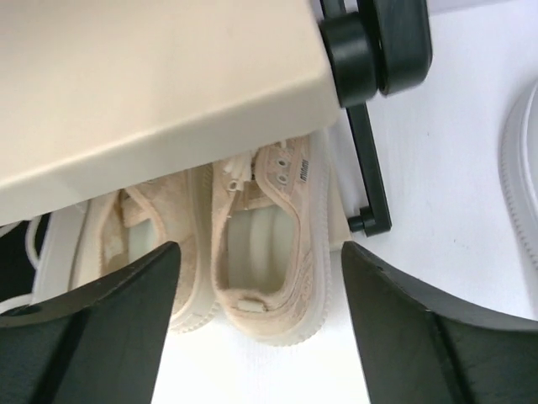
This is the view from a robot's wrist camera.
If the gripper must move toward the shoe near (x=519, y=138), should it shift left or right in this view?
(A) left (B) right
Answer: B
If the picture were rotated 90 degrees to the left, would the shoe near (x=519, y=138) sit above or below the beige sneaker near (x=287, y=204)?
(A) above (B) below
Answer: A
